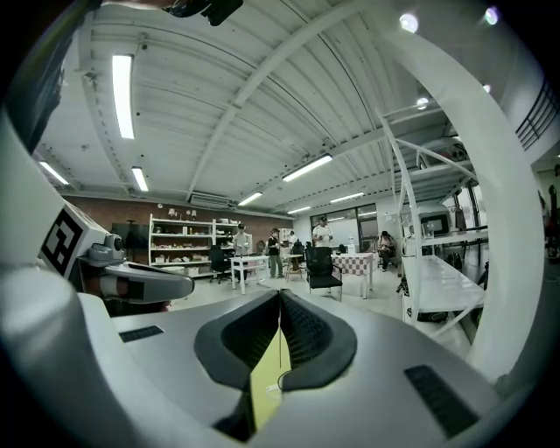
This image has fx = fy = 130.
From the viewpoint, the spot at x=367, y=248 is farther than the spot at x=335, y=151 by approximately 7 feet.
The spot at x=221, y=208 has a depth from the camera of 16 feet.
From the lens, the spot at x=210, y=136 is about 6 feet away.
Out of the spot at x=188, y=133 and the spot at x=222, y=314, the one further from the camera is the spot at x=188, y=133.
The estimated depth of the spot at x=348, y=235 from the camera is 16 feet.
